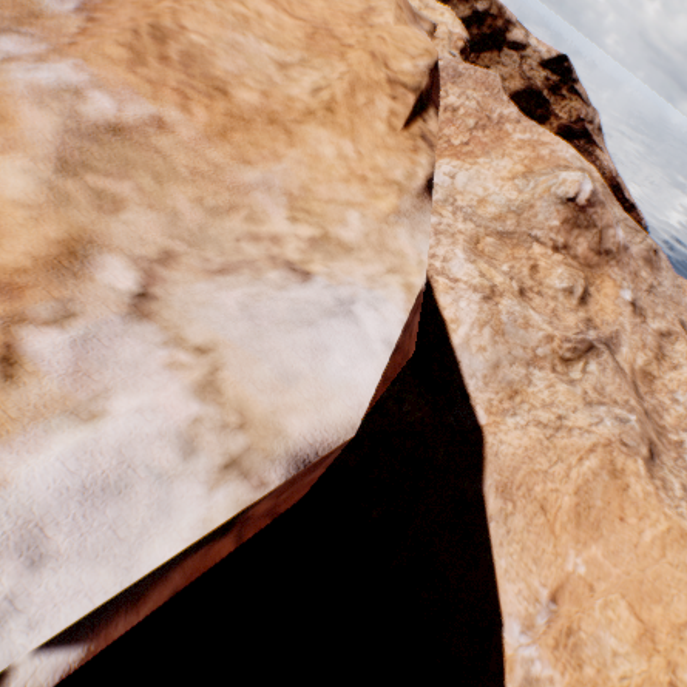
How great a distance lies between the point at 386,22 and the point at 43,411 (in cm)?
681

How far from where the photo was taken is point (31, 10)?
414cm

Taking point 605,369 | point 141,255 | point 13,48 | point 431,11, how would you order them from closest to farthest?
1. point 141,255
2. point 13,48
3. point 605,369
4. point 431,11

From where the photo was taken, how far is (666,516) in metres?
13.3

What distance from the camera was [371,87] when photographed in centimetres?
590

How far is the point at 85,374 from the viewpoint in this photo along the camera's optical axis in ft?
9.56

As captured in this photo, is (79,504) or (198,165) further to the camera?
(198,165)

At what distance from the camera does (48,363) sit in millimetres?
2864

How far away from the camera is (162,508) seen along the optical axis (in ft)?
8.81

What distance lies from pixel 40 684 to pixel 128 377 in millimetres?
1350

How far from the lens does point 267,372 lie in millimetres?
3301

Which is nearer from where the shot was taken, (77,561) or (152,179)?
(77,561)

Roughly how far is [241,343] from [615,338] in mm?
18913

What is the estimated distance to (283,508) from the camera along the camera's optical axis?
3.49 meters

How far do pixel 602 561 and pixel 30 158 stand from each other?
14522 millimetres

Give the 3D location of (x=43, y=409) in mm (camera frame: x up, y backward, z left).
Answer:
(-306, -2711, 1475)

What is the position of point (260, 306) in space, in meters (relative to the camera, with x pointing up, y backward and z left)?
(0.29, -3.68, 0.59)

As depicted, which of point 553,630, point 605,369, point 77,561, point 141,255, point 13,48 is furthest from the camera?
point 605,369

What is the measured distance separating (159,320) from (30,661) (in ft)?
5.75

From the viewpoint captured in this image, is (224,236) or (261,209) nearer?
(224,236)

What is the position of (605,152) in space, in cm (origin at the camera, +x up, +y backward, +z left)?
(2000, -4691, -2744)

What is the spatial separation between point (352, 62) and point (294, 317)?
162 inches

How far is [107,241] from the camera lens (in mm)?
3566
